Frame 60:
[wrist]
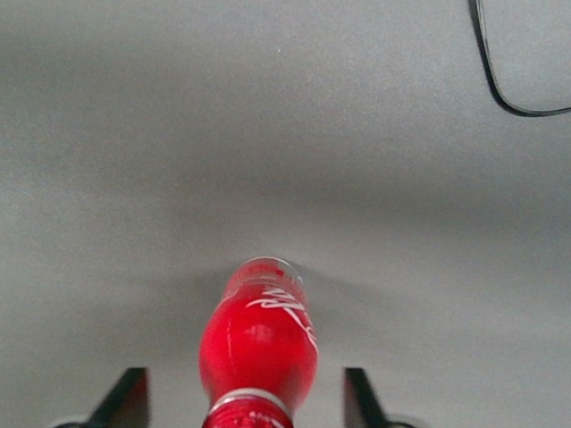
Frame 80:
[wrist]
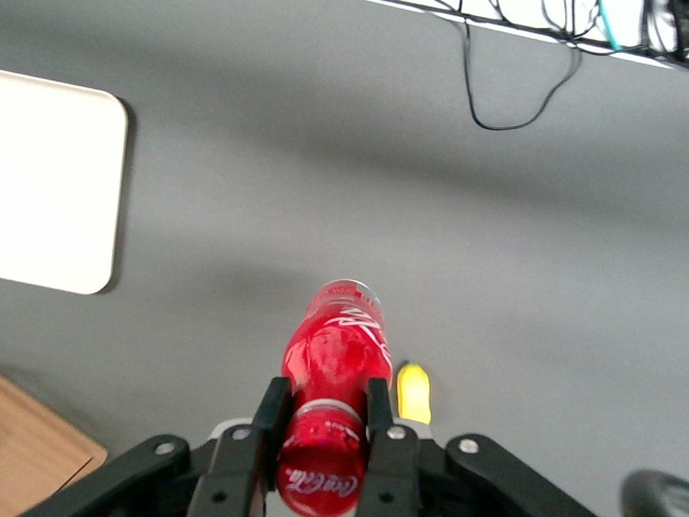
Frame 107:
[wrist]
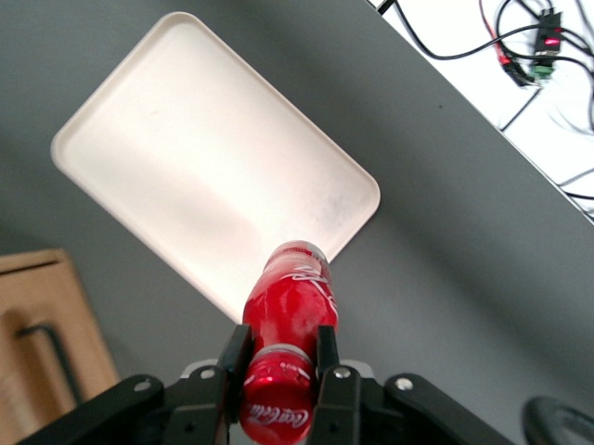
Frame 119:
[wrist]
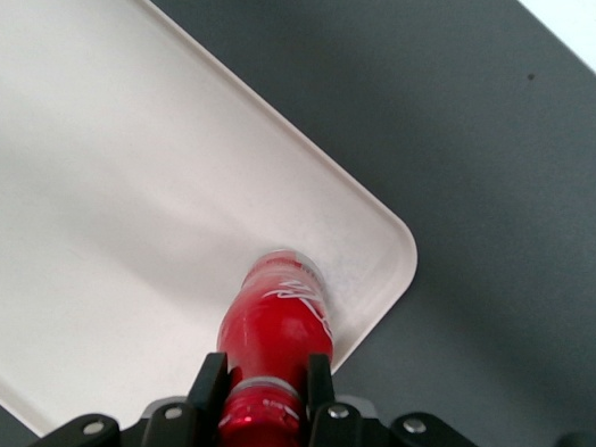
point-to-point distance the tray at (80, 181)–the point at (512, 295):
31.5 cm
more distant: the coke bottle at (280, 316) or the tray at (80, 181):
the tray
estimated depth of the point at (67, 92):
29.5 cm
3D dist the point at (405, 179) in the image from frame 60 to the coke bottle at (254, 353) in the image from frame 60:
18.5 cm
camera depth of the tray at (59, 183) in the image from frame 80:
54.3 cm
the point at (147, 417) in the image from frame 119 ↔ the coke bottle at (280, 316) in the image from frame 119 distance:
6.3 cm
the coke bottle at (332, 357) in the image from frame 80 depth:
15.1 cm
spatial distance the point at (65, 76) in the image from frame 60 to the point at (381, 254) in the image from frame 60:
23.8 cm
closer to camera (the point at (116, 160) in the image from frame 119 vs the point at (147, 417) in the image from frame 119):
the point at (147, 417) in the image from frame 119
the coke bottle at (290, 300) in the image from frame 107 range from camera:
15.4 cm
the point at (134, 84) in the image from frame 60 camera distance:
28.2 cm
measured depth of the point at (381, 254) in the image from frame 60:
29.5 cm
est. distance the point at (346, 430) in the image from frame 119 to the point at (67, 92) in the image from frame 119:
29.1 cm
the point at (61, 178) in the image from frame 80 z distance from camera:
54.2 cm
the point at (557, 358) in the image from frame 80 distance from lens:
57.3 cm
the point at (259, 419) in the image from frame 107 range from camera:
11.5 cm
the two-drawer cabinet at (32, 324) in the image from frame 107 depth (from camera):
39.3 cm
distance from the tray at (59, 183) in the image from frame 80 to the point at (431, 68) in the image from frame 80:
50.6 cm
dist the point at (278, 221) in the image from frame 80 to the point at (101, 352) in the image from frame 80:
31.6 cm
